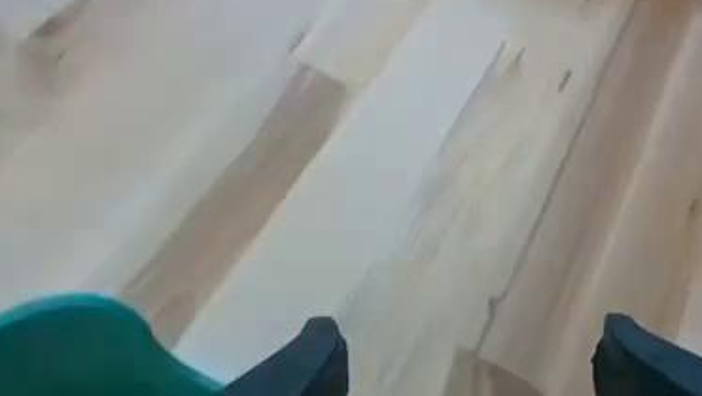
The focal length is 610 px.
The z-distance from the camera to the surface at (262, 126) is 276 mm.
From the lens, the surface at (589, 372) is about 238 mm away.
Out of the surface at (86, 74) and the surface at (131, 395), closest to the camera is the surface at (131, 395).
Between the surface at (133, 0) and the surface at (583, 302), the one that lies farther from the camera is the surface at (133, 0).
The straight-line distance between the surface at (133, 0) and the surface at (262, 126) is 88 mm.
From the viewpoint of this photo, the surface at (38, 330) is 152 mm away.
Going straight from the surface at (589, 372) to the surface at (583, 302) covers 30 mm.
